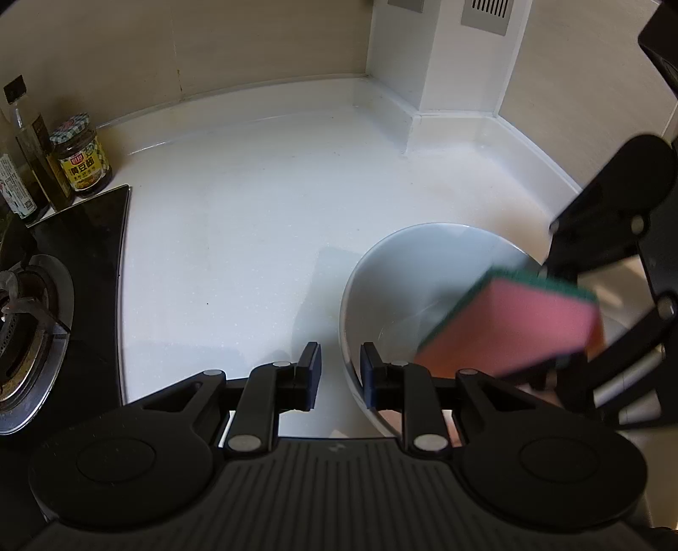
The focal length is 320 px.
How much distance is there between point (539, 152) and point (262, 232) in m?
0.365

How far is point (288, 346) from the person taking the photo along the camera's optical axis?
22.6cm

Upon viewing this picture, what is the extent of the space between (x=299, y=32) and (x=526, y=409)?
467 millimetres

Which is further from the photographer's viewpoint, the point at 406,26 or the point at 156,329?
the point at 406,26

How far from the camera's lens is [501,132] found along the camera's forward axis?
371 mm

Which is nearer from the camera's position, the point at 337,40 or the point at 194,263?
the point at 194,263

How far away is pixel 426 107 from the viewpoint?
1.108 feet

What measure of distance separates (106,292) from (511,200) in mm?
474

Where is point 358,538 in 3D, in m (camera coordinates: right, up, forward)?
(0.003, -0.039, 0.036)

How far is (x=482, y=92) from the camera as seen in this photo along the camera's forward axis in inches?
13.30

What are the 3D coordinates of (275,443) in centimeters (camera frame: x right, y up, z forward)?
(-1.5, -3.5, 6.1)

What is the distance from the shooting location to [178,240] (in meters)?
0.271

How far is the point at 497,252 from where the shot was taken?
19.2 centimetres

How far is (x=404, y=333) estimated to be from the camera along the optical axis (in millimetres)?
220

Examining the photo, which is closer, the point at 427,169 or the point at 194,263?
the point at 194,263

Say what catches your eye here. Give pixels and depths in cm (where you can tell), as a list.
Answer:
- white bowl (406,271): 20.5 cm
- burner (25,321)
- white wall column (445,63): 29.2 cm
- sponge (516,331)
- sauce jar (80,156)

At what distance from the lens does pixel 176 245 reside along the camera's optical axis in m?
0.268

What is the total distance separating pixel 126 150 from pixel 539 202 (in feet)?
1.899
